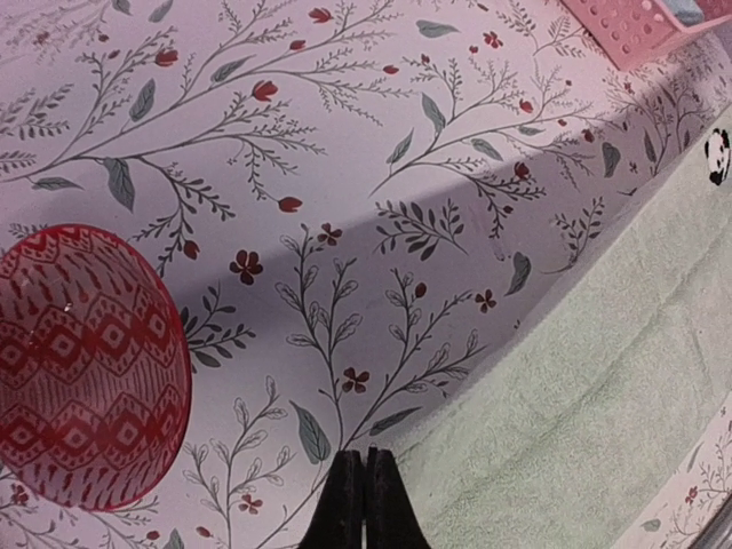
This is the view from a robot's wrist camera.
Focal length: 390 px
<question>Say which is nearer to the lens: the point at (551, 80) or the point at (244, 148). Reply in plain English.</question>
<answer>The point at (244, 148).</answer>
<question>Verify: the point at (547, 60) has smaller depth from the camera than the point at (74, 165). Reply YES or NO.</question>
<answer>NO.</answer>
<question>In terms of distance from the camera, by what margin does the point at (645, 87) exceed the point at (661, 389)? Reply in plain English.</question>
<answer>2.5 inches.</answer>
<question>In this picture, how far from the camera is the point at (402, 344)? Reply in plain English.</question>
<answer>The depth is 7.8 inches.</answer>
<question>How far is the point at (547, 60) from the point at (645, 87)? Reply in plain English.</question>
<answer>approx 4.9 inches</answer>
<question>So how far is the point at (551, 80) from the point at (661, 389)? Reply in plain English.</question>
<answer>About 9.5 inches.</answer>
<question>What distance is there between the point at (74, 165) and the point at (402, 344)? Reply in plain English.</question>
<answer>Estimated: 8.6 inches.</answer>
